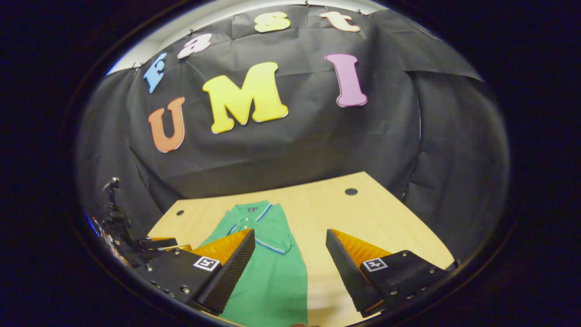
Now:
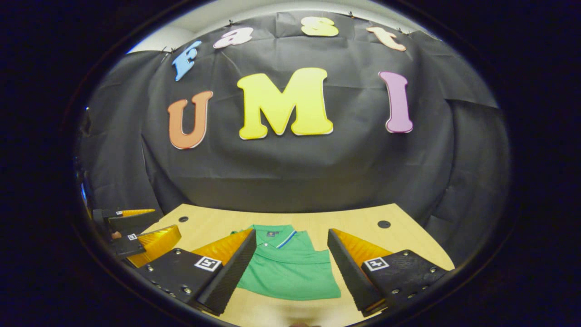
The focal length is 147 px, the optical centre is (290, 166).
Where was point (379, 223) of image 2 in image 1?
[346, 191]
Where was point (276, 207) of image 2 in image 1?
[254, 187]
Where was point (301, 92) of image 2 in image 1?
[256, 85]
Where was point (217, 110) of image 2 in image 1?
[190, 113]
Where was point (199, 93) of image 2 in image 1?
[172, 100]
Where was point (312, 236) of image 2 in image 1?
[285, 207]
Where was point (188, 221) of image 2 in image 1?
[184, 214]
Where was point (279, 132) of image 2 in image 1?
[243, 122]
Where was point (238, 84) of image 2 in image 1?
[204, 88]
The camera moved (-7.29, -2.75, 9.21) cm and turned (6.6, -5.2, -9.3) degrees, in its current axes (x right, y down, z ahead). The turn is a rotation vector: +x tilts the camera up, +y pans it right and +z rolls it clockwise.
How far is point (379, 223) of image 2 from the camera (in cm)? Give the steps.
In image 1: (346, 191)
Lens distortion: too large to triangulate
Depth by eye ≈ 41.3 cm
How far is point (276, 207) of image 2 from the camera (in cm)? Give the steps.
In image 1: (254, 187)
Lens distortion: too large to triangulate
Depth by eye ≈ 58.9 cm
